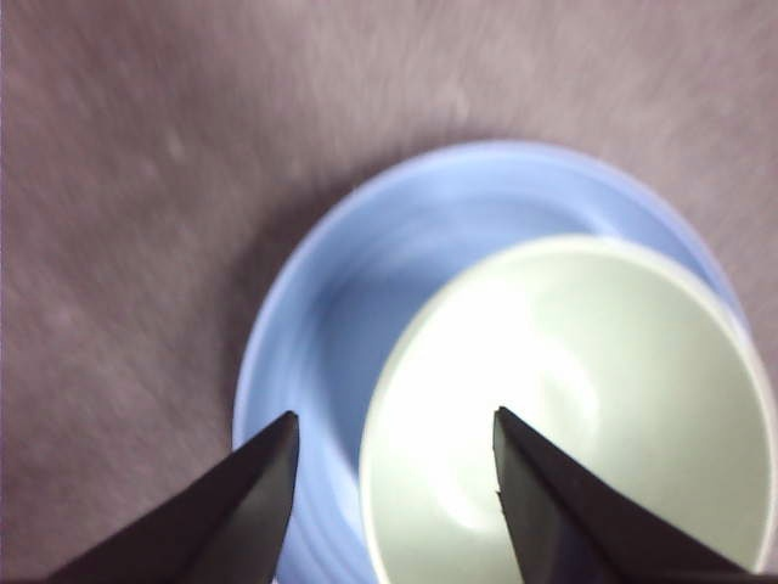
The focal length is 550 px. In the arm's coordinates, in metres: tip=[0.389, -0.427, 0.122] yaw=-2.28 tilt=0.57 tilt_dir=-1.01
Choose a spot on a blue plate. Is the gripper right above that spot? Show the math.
Blue plate: at (316, 354)
Where the gripper would land: (379, 419)
Gap right in the image ≈ -0.017 m
Gap up in the image ≈ 0.021 m
Image right, in the arm's axes = (cos(yaw), sin(yaw)) = (cos(-2.28), sin(-2.28)) = (-0.651, -0.759)
Image up, in the arm's axes = (-sin(yaw), cos(yaw)) = (0.759, -0.651)
Move = gap right * image right + gap up * image up = -0.017 * (-0.651, -0.759) + 0.021 * (0.759, -0.651) = (0.027, -0.001) m
New position = tip + move = (0.389, -0.427) + (0.027, -0.001) = (0.416, -0.428) m
Distance to move = sqrt(0.027^2 + (-0.001)^2) = 0.027 m
Lined up (within 0.02 m)? 0.027 >= 0.02, so no
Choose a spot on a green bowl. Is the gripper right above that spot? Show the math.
Green bowl: at (573, 400)
Where the gripper would land: (379, 419)
Gap right in the image ≈ 0.085 m
Gap up in the image ≈ 0.005 m
Image right, in the arm's axes = (cos(yaw), sin(yaw)) = (cos(-2.28), sin(-2.28)) = (-0.651, -0.759)
Image up, in the arm's axes = (-sin(yaw), cos(yaw)) = (0.759, -0.651)
Move = gap right * image right + gap up * image up = 0.085 * (-0.651, -0.759) + 0.005 * (0.759, -0.651) = (-0.052, -0.068) m
New position = tip + move = (0.389, -0.427) + (-0.052, -0.068) = (0.337, -0.495) m
Distance to move = sqrt((-0.052)^2 + (-0.068)^2) = 0.086 m
Lined up (within 0.02 m)? 0.086 >= 0.02, so no
